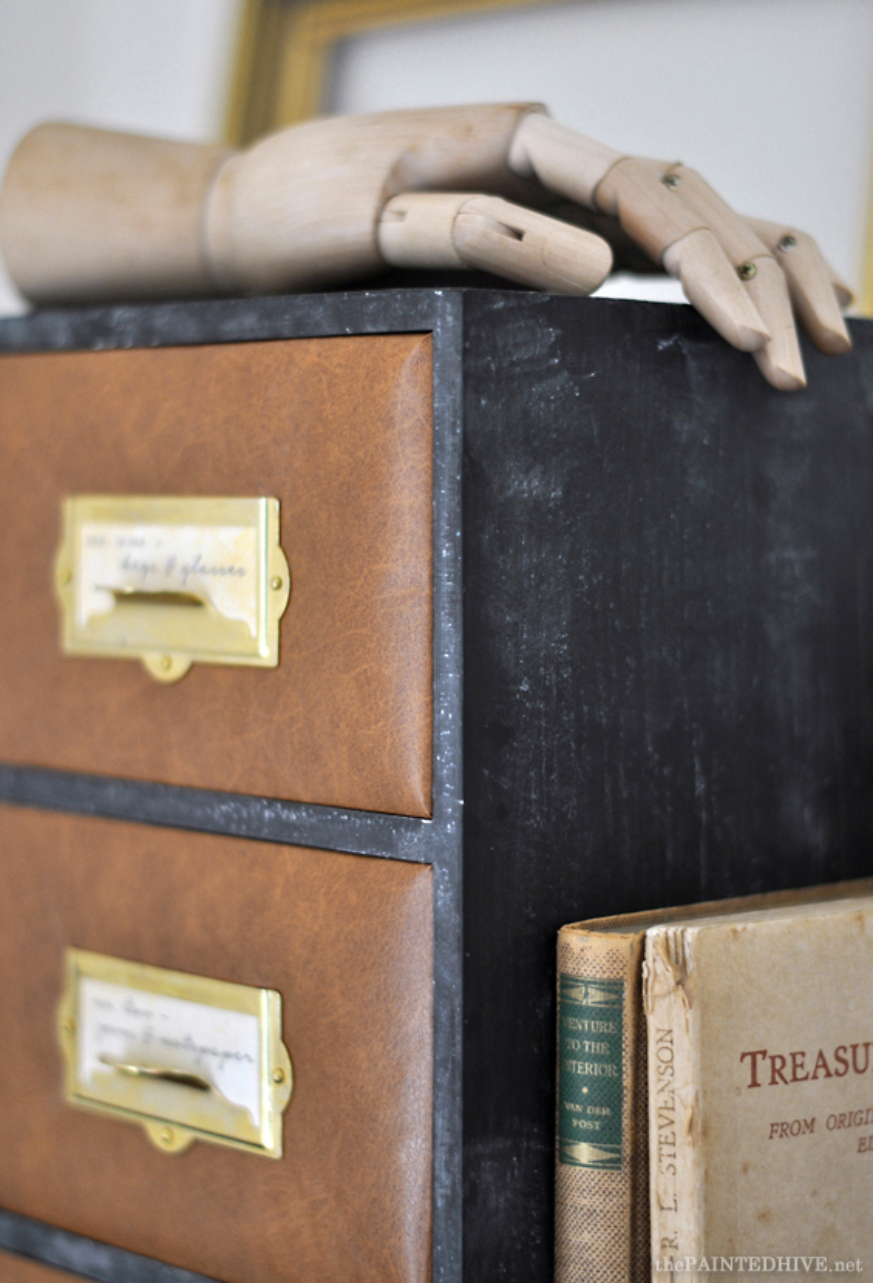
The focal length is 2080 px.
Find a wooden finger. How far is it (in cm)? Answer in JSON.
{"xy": [490, 241], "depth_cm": 61.9}
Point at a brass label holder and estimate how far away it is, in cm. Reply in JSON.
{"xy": [172, 581], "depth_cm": 65.4}
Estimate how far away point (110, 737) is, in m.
0.681
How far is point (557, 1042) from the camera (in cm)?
61.4
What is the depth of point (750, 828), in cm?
66.8
